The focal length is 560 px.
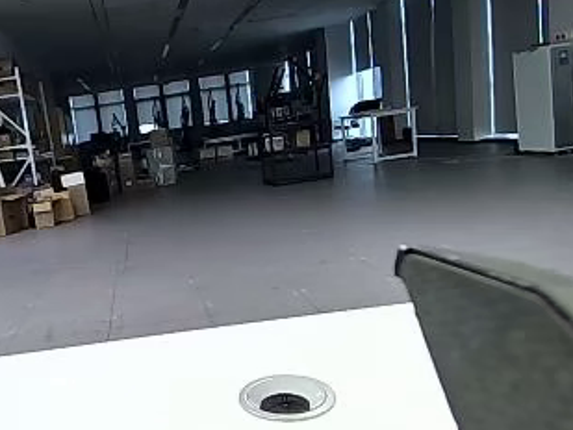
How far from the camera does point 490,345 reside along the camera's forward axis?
79mm

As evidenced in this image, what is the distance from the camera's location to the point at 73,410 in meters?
0.389

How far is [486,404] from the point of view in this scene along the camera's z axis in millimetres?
80

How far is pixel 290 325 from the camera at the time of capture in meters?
0.532

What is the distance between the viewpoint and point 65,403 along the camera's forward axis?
1.318 ft

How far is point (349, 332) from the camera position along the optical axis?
50.8 cm

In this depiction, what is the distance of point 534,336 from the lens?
7.1 centimetres

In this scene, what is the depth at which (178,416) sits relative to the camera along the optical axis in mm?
381
